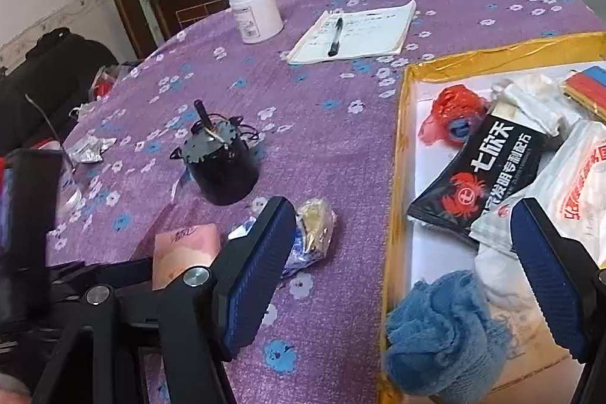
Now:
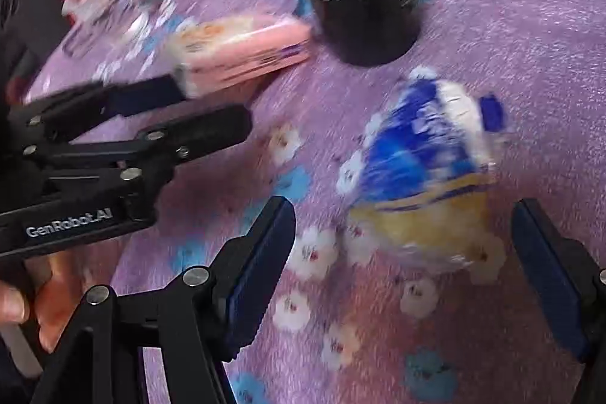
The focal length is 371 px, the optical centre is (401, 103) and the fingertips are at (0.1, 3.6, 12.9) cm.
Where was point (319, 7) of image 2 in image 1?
[194, 171]
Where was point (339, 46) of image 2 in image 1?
[210, 195]
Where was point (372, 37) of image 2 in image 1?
[226, 185]
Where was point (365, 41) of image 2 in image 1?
[223, 189]
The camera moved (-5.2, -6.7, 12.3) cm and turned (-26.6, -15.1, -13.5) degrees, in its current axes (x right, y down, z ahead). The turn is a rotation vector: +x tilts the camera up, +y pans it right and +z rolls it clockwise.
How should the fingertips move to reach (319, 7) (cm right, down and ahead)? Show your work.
In image 1: (194, 171)
Lens distortion: too large to triangulate
Depth by eye ~ 18.0 cm
Right of the camera ~ -4.1 cm
Down from the camera ~ -4.9 cm
Offset = (right, down, depth) - fingertips = (-4.1, -4.9, 18.0) - (0.1, 3.6, 12.9) = (-4.2, -8.5, 5.1) cm
If I closed now, would that point be between the fingertips? no
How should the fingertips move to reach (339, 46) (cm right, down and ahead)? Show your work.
In image 1: (210, 195)
Lens distortion: too large to triangulate
Depth by eye ~ 20.3 cm
Right of the camera = (x - centre x) * depth / focal length = (339 - 401) * 20.3 / 371 = -3.4 cm
Down from the camera = (y - centre y) * depth / focal length = (46 - 103) * 20.3 / 371 = -3.1 cm
Offset = (right, down, depth) - fingertips = (-3.4, -3.1, 20.3) - (0.1, 3.6, 12.9) = (-3.5, -6.7, 7.4) cm
If I closed now, would that point be between the fingertips? no
